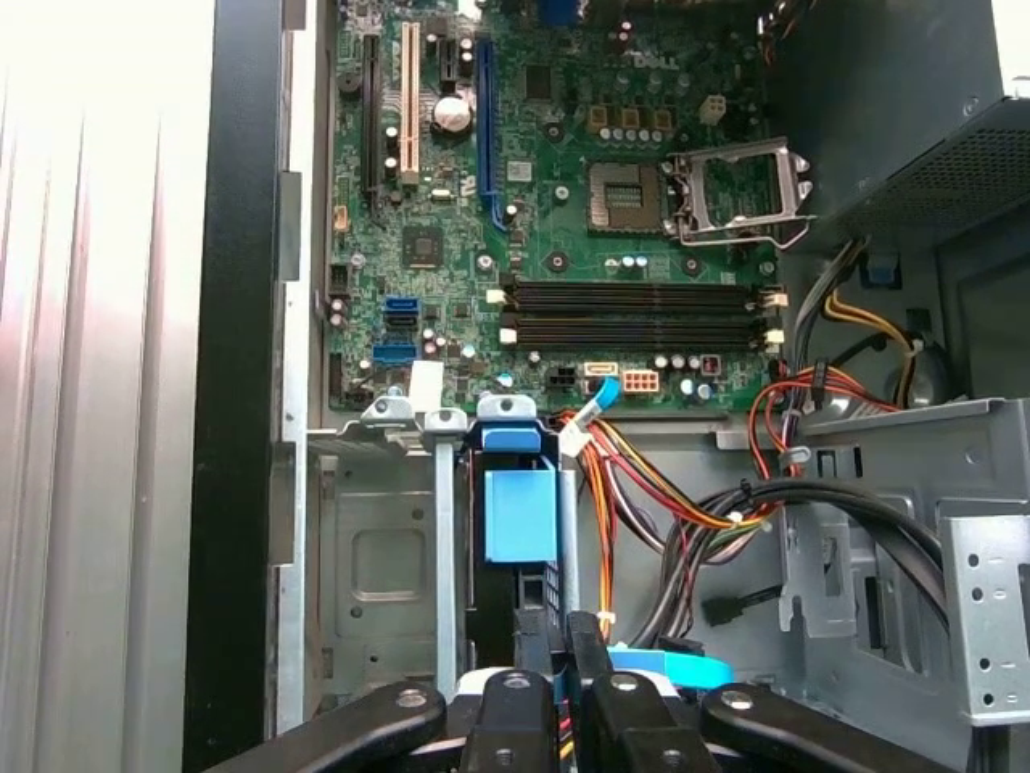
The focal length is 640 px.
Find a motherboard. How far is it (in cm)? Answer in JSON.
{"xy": [523, 245], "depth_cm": 34.1}
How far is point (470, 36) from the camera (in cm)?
35.4
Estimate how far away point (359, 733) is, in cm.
9.4
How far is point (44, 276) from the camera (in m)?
0.328
